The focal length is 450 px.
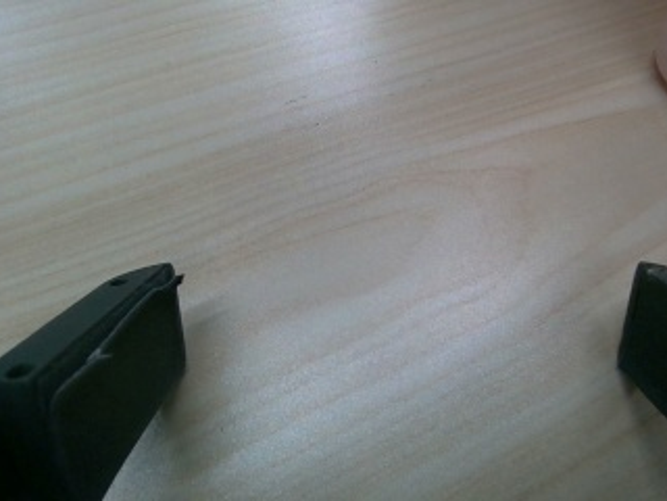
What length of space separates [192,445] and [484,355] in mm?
64

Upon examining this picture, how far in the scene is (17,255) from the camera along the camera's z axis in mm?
112

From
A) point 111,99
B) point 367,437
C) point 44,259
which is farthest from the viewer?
point 111,99

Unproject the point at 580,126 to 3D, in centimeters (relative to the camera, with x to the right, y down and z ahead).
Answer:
(7.0, -3.5, 12.4)

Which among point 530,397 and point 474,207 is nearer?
point 530,397

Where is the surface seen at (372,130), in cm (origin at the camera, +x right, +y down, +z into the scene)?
(1.1, -3.3, 12.6)

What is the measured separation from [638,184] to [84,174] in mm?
147

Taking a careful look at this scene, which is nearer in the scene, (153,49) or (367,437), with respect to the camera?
(367,437)

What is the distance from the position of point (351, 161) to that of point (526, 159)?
47 millimetres

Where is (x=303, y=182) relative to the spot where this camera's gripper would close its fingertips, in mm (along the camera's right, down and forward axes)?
(-23, -25, 6)

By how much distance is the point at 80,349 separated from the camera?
62mm

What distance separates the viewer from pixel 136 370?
72 millimetres

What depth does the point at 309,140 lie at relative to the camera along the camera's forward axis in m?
0.125

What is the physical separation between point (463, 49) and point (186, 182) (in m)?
0.093

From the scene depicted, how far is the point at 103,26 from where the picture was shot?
0.148m

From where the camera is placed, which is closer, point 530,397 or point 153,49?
point 530,397

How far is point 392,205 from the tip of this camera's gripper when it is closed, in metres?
0.019

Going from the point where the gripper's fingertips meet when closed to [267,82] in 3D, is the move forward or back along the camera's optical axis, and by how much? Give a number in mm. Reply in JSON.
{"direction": "forward", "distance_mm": 22}

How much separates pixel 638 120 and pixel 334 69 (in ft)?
0.294

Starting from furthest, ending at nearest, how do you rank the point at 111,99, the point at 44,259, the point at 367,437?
the point at 111,99
the point at 44,259
the point at 367,437

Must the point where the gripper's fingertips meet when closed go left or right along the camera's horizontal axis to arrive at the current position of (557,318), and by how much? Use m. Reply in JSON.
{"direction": "right", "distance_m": 0.035}

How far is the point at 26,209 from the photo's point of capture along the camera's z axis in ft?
0.388

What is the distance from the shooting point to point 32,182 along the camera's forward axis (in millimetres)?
122

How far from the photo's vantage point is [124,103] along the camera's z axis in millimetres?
133

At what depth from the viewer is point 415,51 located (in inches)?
5.49

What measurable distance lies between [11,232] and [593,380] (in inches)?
5.54

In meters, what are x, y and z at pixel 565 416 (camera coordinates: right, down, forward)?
(0.048, 0.034, 0.091)
